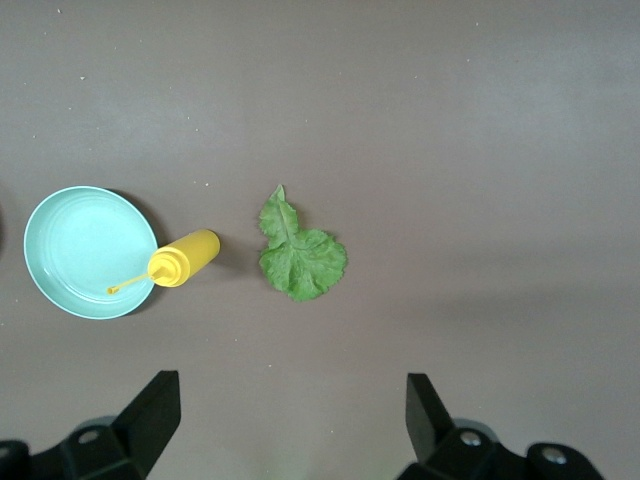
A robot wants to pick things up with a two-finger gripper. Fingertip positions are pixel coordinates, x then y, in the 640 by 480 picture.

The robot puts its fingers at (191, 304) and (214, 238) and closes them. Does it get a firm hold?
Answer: No

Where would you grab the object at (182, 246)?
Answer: [[161, 237], [193, 286]]

